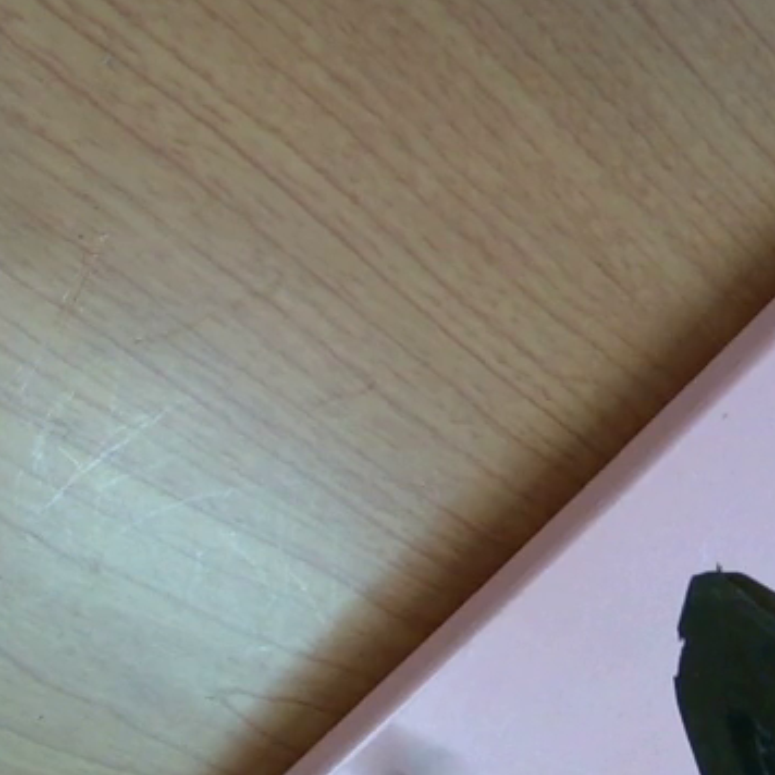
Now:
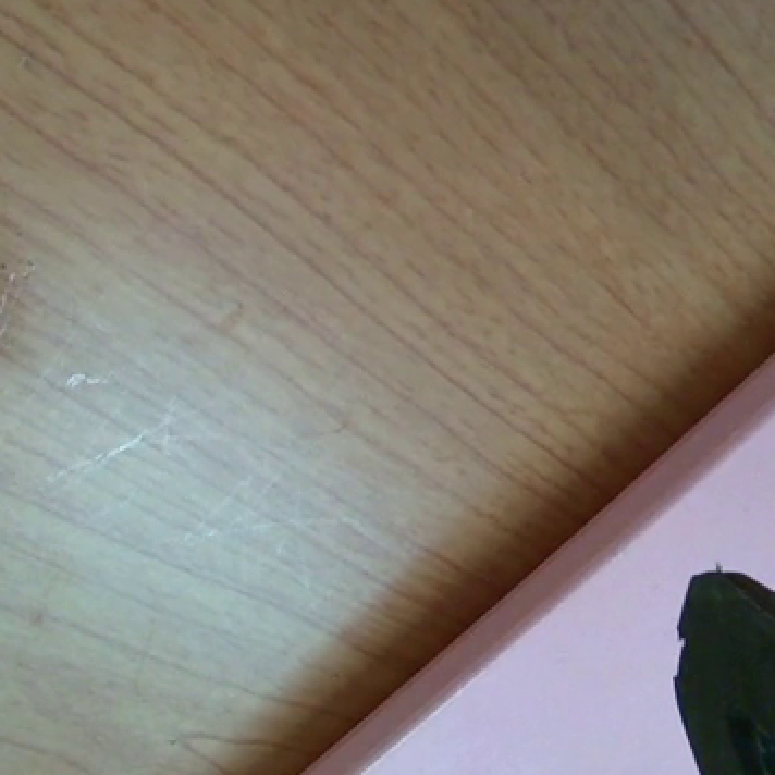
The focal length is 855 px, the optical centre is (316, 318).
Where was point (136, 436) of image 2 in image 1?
[187, 394]
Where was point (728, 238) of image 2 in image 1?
[701, 220]
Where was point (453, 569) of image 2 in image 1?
[468, 529]
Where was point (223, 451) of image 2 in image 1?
[263, 409]
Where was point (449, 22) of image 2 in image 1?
[456, 30]
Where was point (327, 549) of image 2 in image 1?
[354, 506]
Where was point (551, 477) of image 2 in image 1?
[554, 441]
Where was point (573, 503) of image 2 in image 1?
[575, 467]
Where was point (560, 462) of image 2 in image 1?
[561, 426]
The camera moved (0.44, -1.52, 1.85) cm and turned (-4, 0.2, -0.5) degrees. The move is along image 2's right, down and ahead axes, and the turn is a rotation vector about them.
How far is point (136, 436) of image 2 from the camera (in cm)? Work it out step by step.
Match in image 1: (187, 394)
Lens distortion: small
Without the rotation = (187, 394) rotated by (4, -0.2, 0.5) degrees = (184, 333)
Disparity in y = 333 - 436 = -103 px
Pixels from centre = 333 - 318 = 15 px
Depth = (focal length * move down - pixels from centre * move ahead) / disparity = (855 * (-1.52) - 15 * 1.85) / (-103) = (-1299.6 - 27.75) / (-103) = -1327.35 / (-103) = 12.9 cm
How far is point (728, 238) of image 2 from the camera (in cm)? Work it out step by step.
Match in image 1: (701, 220)
Lens distortion: small
Without the rotation = (701, 220) rotated by (4, -0.2, 0.5) degrees = (703, 163)
Disparity in y = 163 - 238 = -75 px
Pixels from centre = 163 - 318 = -155 px
Depth = (focal length * move down - pixels from centre * move ahead) / disparity = (855 * (-1.52) - (-155) * 1.85) / (-75) = (-1299.6 - (-286.75)) / (-75) = -1012.85 / (-75) = 13.5 cm
